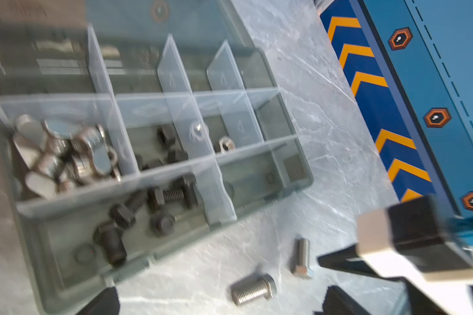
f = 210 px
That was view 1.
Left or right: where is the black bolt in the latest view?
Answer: Left.
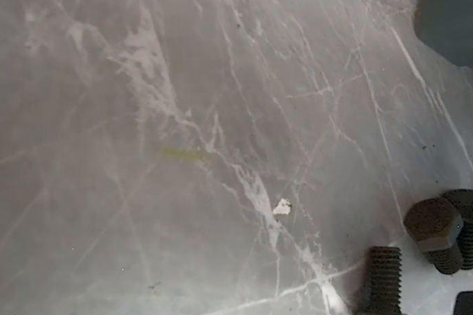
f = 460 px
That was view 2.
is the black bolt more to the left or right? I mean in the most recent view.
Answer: Right.
